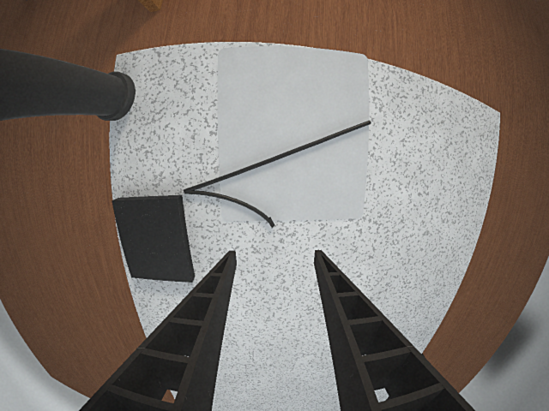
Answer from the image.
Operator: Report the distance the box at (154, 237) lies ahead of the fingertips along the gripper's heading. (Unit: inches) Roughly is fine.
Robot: I'd say 9 inches.
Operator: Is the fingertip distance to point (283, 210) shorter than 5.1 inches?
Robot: no
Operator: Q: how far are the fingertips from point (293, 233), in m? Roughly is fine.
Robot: About 0.29 meters straight-line.
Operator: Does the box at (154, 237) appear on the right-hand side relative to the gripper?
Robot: no
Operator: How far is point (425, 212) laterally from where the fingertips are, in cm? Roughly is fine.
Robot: That's 31 centimeters right.
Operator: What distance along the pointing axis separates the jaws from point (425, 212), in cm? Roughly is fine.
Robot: 27 centimeters or so.
